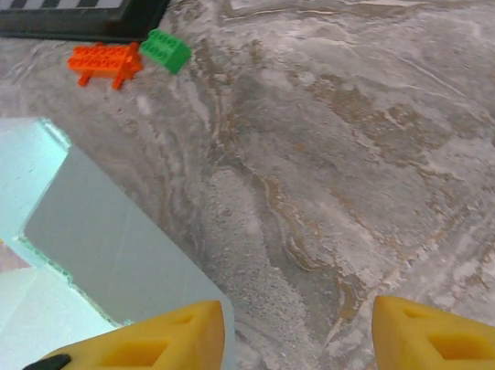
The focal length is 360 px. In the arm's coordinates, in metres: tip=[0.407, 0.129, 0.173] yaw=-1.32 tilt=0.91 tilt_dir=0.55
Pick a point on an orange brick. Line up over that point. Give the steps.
Orange brick: pixel (104, 61)
Spot straight below the gripper: (385, 325)
Offset right in the picture ≈ -0.275 m
Offset up in the picture ≈ 0.283 m
Picture right, in the arm's axes = (cos(yaw), sin(yaw)) = (cos(-1.32), sin(-1.32)) = (0.248, -0.969)
Picture up, in the arm's axes = (-sin(yaw), cos(yaw)) = (0.969, 0.248)
Move = offset right × picture right + offset up × picture up = -0.275 × (0.248, -0.969) + 0.283 × (0.969, 0.248) = (0.206, 0.337) m
Target = tip + move = (0.407, 0.129) + (0.206, 0.337) = (0.613, 0.466) m
Length of the move = √(0.206² + 0.337²) = 0.395 m
Lined up to begin with (within 0.02 m)? 0.395 ≥ 0.02, so no
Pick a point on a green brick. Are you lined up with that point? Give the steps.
Green brick: pixel (166, 49)
Spot straight below the gripper: (385, 325)
Offset right in the picture ≈ -0.186 m
Offset up in the picture ≈ 0.268 m
Picture right, in the arm's axes = (cos(yaw), sin(yaw)) = (cos(-1.32), sin(-1.32)) = (0.248, -0.969)
Picture up, in the arm's axes = (-sin(yaw), cos(yaw)) = (0.969, 0.248)
Move = offset right × picture right + offset up × picture up = -0.186 × (0.248, -0.969) + 0.268 × (0.969, 0.248) = (0.214, 0.247) m
Target = tip + move = (0.407, 0.129) + (0.214, 0.247) = (0.621, 0.376) m
Length of the move = √(0.214² + 0.247²) = 0.327 m
Lined up (within 0.02 m)? 0.327 ≥ 0.02, so no
